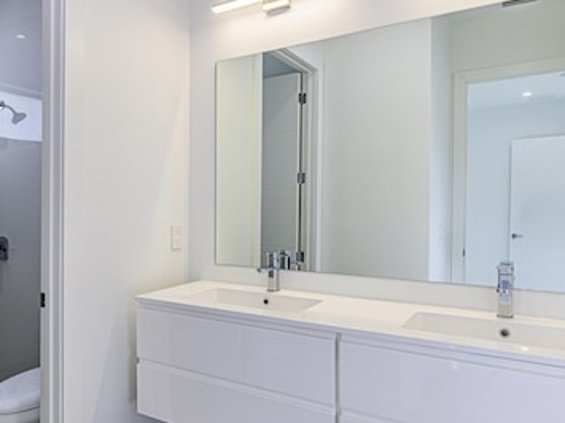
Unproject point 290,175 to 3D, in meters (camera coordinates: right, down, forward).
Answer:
(0.03, -0.17, 2.17)

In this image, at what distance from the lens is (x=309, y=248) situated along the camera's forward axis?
2.10 m

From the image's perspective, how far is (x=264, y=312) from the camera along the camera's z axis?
1.65 metres

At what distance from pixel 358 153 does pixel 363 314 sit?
0.71m

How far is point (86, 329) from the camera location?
172cm

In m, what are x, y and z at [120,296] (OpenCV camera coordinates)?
(-0.70, 0.37, 1.89)

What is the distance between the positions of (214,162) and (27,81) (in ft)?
4.70

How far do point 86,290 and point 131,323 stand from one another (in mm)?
312

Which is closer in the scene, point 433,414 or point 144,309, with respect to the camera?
point 433,414

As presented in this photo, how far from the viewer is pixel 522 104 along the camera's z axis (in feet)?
5.72

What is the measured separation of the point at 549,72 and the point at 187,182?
159 cm

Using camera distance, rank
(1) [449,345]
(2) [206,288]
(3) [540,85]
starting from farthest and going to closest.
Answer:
(2) [206,288] > (3) [540,85] > (1) [449,345]

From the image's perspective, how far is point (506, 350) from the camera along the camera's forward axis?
1276 millimetres

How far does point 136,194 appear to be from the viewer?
1.98 meters

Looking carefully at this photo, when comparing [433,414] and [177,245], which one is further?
[177,245]

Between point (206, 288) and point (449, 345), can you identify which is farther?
point (206, 288)

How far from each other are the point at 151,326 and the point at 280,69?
4.25ft

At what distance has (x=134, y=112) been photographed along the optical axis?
77.1 inches

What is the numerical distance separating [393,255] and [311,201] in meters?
0.45

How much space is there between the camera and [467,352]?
4.31ft

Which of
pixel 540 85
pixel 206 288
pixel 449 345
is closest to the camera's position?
pixel 449 345

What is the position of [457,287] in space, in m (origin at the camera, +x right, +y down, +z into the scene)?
(0.64, 0.28, 1.78)

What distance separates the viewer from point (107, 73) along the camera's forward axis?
5.95 feet
